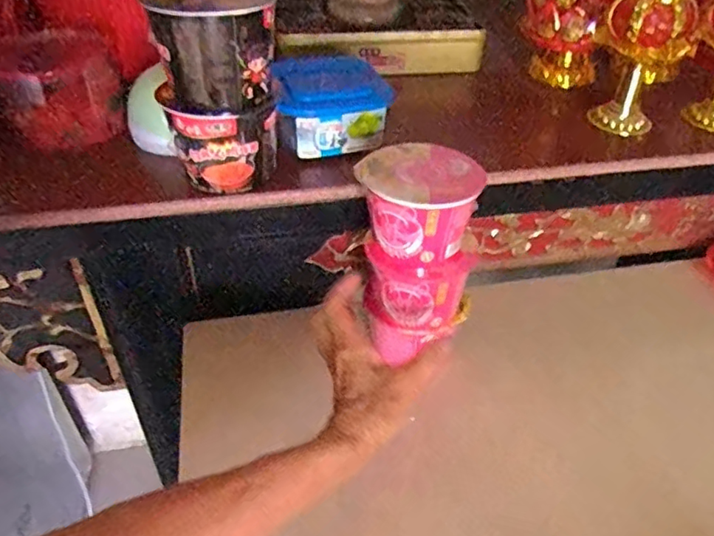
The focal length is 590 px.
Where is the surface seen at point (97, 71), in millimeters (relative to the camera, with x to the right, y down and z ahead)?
(-240, -182, 567)

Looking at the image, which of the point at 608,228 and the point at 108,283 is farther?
the point at 608,228

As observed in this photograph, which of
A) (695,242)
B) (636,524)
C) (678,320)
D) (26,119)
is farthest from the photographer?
(695,242)

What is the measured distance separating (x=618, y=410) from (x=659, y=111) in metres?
0.42

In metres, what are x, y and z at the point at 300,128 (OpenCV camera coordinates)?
(-0.050, -0.124, 0.529)

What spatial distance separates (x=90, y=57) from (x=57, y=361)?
1.024 feet

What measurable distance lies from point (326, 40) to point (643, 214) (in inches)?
16.36

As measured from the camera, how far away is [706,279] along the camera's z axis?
674mm

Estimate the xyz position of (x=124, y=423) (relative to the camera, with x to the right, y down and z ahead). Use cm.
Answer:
(-55.7, 37.4, 143.5)

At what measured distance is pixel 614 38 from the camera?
0.58 metres

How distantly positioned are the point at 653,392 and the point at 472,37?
0.46m

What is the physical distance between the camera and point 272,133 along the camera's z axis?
502 millimetres

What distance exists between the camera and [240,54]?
435 millimetres

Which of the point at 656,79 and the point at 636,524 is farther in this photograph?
the point at 656,79

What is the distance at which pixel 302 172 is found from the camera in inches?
21.94

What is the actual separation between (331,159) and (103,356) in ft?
1.09

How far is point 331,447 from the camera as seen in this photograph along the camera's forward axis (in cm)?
39.5

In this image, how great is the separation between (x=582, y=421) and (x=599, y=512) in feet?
0.30

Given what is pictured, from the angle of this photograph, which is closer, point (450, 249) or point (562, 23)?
point (450, 249)

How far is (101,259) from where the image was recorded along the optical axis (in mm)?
560

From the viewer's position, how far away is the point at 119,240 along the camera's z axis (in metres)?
0.55

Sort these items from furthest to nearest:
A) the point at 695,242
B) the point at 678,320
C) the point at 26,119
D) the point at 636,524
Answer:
1. the point at 695,242
2. the point at 678,320
3. the point at 26,119
4. the point at 636,524

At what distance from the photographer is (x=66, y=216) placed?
49.3cm
